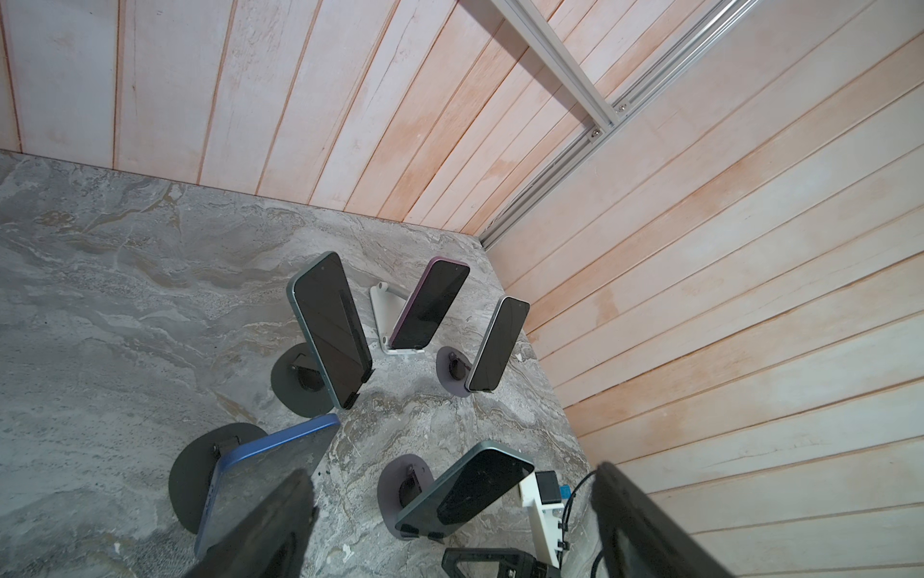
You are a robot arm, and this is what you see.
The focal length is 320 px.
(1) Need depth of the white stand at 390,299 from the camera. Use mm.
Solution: 520 mm
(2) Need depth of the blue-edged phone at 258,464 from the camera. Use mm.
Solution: 188 mm
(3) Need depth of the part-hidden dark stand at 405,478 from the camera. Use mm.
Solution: 404 mm
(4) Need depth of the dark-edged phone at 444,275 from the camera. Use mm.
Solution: 431 mm
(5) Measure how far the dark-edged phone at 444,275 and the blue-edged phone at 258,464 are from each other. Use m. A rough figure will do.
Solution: 0.29 m
